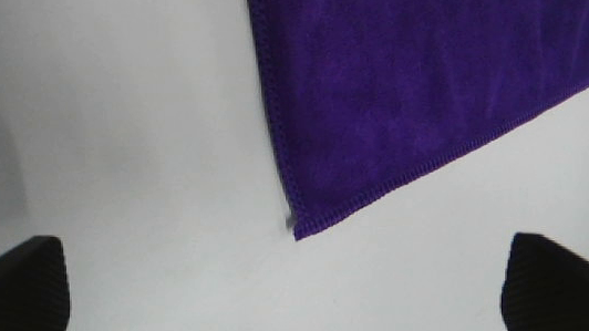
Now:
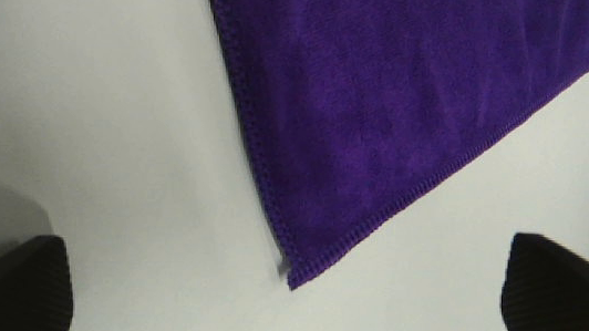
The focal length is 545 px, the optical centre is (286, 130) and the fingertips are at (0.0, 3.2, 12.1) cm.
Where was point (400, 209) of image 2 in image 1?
[403, 184]
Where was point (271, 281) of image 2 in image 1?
[279, 231]
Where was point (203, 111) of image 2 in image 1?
[230, 74]
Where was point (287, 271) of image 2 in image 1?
[294, 224]
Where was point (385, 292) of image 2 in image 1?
[384, 257]
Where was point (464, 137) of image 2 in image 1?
[472, 126]
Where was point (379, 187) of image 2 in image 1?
[385, 161]
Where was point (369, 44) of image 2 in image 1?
[384, 30]
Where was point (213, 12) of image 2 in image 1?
out of view
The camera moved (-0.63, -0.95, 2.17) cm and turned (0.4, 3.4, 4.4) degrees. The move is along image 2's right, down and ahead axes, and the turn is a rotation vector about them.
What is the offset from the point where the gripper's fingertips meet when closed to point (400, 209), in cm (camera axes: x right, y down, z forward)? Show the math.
Same point in image 1: (403, 184)
Lens distortion: small
Without the rotation = (403, 184) rotated by (-0.4, -3.4, -4.4) degrees = (374, 179)
Shift in y = 179 − 209 = -30 px
Pixels from centre = 179 − 130 = 49 px
Depth = (focal length × move down − pixels from centre × move ahead) / shift = (545 × (-0.95) − 49 × 2.17) / (-30) = (-517.75 − 106.33) / (-30) = -624.08 / (-30) = 20.8 cm
Right of the camera = (x − centre x) × depth / focal length = (400 − 286) × 20.8 / 545 = 4.4 cm
Down from the camera = (y − centre y) × depth / focal length = (209 − 130) × 20.8 / 545 = 3.0 cm
Offset = (right, down, depth) − fingertips = (4.4, 3.0, 20.8) − (0.0, 3.2, 12.1) = (4.4, -0.2, 8.7) cm
Between the fingers? no
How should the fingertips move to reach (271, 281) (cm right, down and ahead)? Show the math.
Same point in image 1: (279, 231)
Lens distortion: small
Without the rotation = (279, 231) rotated by (-0.4, -3.4, -4.4) degrees = (255, 237)
Shift in y = 237 − 281 = -44 px
Pixels from centre = 237 − 130 = 107 px
Depth = (focal length × move down − pixels from centre × move ahead) / shift = (545 × (-0.95) − 107 × 2.17) / (-44) = (-517.75 − 232.19) / (-44) = -749.94 / (-44) = 17.0 cm
Right of the camera = (x − centre x) × depth / focal length = (271 − 286) × 17.0 / 545 = -0.5 cm
Down from the camera = (y − centre y) × depth / focal length = (281 − 130) × 17.0 / 545 = 4.7 cm
Offset = (right, down, depth) − fingertips = (-0.5, 4.7, 17.0) − (0.0, 3.2, 12.1) = (-0.5, 1.5, 4.9) cm
Between the fingers? no
